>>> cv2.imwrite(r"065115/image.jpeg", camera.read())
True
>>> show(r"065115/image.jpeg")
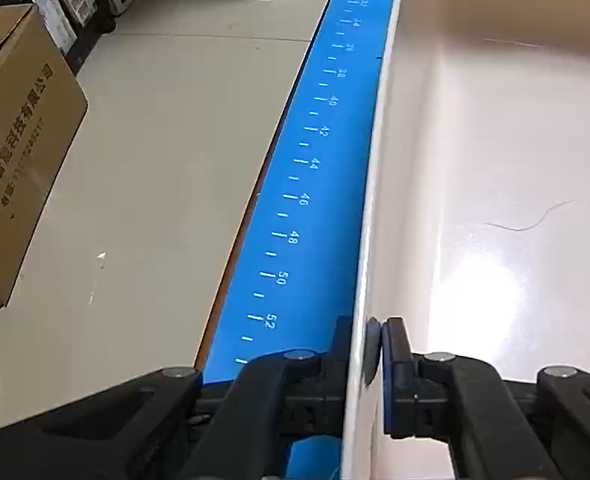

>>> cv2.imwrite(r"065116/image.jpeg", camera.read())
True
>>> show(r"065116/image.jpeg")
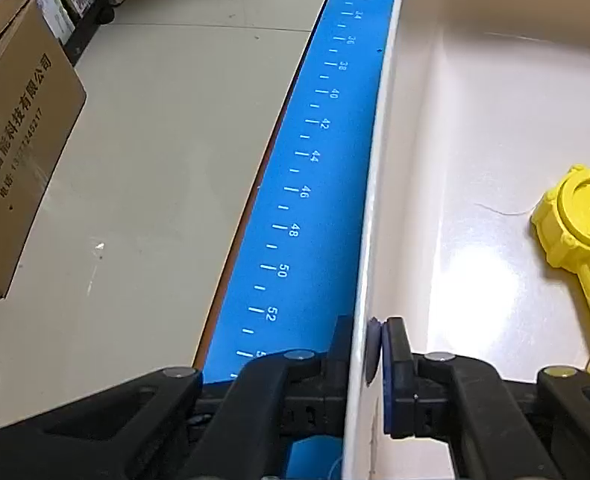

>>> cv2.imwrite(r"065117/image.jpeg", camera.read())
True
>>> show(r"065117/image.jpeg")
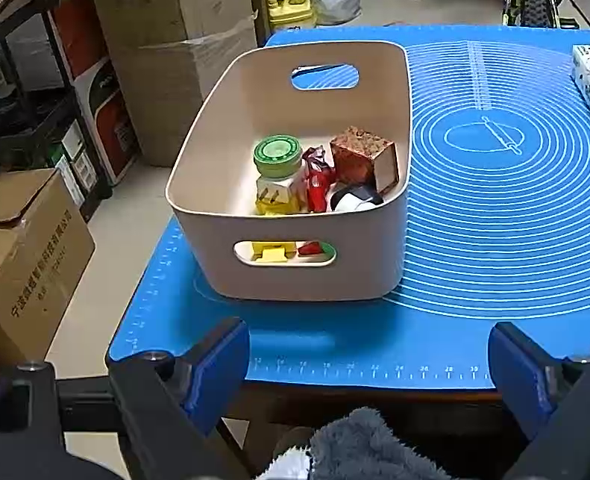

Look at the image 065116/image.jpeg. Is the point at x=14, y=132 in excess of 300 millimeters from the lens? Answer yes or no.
yes
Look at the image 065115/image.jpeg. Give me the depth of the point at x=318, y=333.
225 millimeters
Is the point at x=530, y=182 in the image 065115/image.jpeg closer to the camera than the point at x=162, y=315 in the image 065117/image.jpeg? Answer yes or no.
yes
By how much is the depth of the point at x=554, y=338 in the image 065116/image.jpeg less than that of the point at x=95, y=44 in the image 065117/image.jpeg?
1061 millimeters
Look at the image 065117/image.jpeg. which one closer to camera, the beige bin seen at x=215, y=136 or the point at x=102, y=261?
the beige bin seen at x=215, y=136
